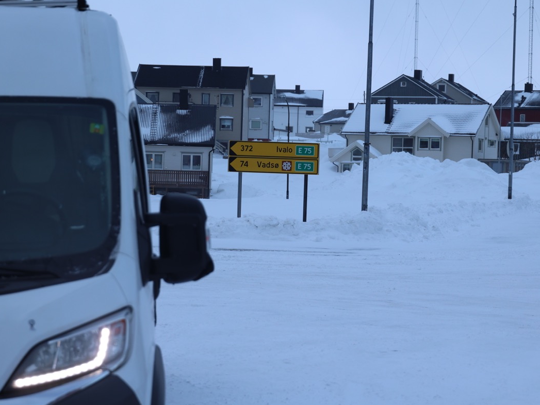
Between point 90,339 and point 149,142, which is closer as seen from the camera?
point 90,339

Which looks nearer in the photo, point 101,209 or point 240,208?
point 101,209

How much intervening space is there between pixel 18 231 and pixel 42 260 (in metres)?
0.25

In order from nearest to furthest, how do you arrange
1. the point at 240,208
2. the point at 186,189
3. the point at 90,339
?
the point at 90,339 → the point at 240,208 → the point at 186,189

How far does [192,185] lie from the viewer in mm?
46158

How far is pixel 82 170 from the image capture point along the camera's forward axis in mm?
3268

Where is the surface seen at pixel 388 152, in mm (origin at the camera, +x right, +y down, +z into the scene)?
(10154, -4302, 64479)

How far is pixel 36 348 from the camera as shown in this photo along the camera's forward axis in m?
2.73

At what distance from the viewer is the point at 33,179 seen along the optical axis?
330cm

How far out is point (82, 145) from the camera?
10.9ft

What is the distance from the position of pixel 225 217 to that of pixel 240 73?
54140mm

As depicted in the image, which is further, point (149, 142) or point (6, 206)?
point (149, 142)

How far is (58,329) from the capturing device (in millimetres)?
2750

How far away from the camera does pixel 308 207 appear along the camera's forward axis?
25.7m

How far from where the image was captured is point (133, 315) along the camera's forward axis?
2986 mm

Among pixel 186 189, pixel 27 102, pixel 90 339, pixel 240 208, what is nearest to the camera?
pixel 90 339

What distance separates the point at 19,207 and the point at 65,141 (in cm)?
36

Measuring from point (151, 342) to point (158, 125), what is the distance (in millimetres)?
51135

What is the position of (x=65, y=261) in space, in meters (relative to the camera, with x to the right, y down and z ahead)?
(-0.81, 0.23, 2.97)

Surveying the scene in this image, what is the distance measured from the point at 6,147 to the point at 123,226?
0.72 metres

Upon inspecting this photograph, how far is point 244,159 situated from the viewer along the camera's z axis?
2038 centimetres

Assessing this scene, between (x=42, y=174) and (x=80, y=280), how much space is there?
2.22 feet

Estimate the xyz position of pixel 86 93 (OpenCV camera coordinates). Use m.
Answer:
(-0.81, -0.48, 3.33)
